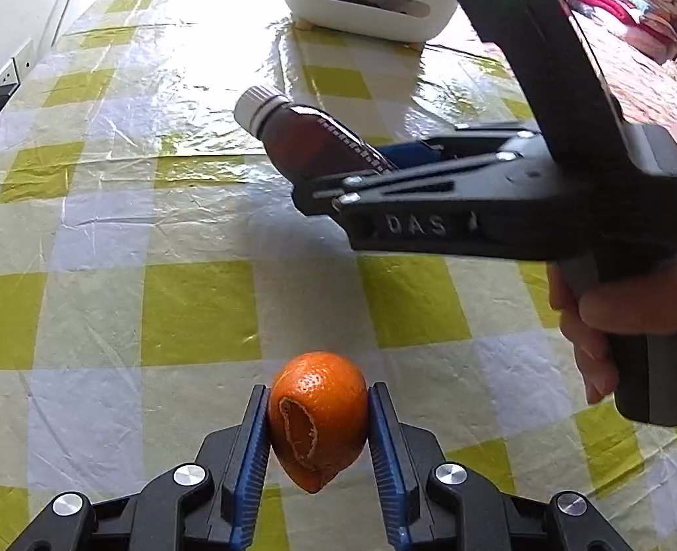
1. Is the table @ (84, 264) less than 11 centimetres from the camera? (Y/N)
N
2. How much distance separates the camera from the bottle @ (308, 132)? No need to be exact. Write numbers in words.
twenty centimetres
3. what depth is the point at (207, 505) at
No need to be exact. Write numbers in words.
seven centimetres
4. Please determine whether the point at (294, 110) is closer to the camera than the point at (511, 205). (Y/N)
N
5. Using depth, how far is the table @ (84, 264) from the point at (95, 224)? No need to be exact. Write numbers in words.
three centimetres
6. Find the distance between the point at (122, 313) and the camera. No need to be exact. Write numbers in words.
eighteen centimetres
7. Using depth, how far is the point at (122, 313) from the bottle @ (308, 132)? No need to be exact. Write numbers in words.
thirteen centimetres
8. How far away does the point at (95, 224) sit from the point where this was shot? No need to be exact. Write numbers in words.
twenty centimetres
